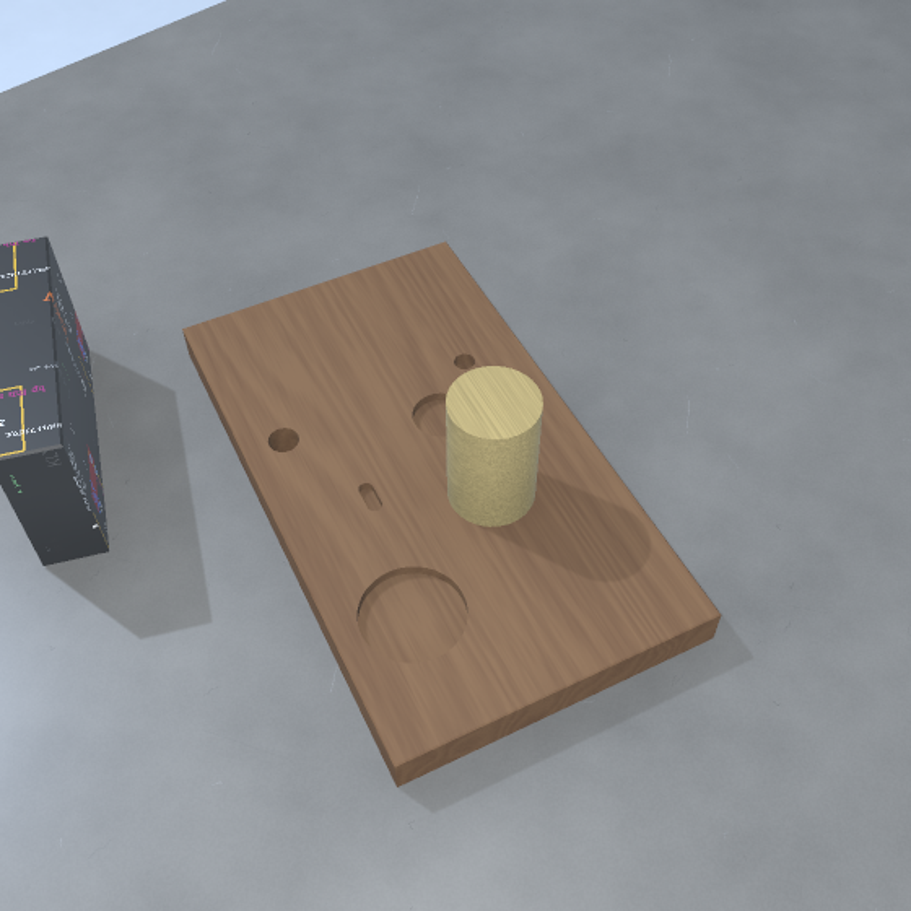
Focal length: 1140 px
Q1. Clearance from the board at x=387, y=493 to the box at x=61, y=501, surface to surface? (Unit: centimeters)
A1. 3.7

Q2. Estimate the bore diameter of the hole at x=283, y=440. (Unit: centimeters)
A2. 1.1

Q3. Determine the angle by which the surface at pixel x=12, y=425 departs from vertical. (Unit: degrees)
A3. 90

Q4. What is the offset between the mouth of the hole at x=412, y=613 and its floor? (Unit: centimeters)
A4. 0.4

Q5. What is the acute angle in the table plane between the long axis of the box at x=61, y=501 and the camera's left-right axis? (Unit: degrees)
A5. 75

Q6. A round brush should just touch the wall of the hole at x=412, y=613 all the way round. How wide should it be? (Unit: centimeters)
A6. 3.4

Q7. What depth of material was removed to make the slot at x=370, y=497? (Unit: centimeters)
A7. 0.3

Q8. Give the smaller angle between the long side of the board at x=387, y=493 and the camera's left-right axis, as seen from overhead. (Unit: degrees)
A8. 64

